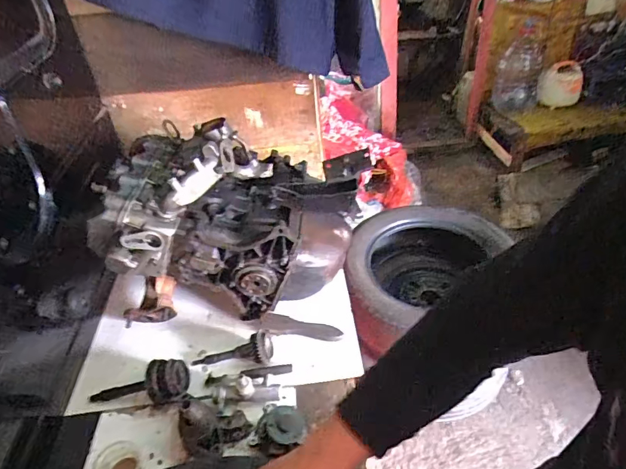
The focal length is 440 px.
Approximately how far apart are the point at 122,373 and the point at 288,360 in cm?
32.9

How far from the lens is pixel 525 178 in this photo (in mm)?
2187

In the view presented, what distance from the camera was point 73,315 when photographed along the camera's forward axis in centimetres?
89.6

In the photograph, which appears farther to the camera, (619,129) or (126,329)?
(619,129)

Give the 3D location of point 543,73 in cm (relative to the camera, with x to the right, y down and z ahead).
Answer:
(113.8, -79.5, 213.1)

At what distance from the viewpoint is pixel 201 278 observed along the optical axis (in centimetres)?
89.7

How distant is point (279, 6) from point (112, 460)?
0.818m

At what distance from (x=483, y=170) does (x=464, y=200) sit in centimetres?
22.0

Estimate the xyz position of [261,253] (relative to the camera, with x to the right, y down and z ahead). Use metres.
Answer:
(-0.098, 0.037, 0.852)

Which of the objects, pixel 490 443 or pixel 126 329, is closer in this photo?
pixel 126 329

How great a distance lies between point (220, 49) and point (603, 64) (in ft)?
6.902

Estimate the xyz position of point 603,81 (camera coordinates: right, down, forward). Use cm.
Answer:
(148.9, -78.5, 219.8)

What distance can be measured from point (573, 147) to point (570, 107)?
0.206m

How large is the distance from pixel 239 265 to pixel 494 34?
82.85 inches

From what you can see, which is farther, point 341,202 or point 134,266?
point 341,202

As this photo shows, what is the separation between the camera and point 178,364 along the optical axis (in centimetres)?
81.7

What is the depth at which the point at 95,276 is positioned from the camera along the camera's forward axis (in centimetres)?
94.2

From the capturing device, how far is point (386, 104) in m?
2.623

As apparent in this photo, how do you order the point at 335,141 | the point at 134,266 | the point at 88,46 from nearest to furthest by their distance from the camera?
the point at 134,266 → the point at 88,46 → the point at 335,141

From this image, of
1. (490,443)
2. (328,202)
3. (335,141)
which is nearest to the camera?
(328,202)

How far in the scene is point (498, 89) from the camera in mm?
2162

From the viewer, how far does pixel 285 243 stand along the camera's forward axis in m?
0.835

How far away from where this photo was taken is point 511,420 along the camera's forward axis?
4.541 ft
